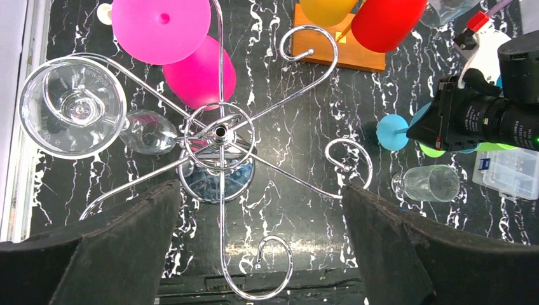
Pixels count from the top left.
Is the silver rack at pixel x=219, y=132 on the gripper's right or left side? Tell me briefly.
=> The silver rack at pixel x=219, y=132 is positioned to the gripper's left.
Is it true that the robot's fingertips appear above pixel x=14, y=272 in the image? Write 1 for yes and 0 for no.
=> 1.
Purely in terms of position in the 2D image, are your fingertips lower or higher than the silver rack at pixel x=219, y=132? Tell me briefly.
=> The fingertips are lower in the 2D image.
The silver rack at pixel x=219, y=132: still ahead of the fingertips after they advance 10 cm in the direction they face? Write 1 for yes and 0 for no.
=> 0
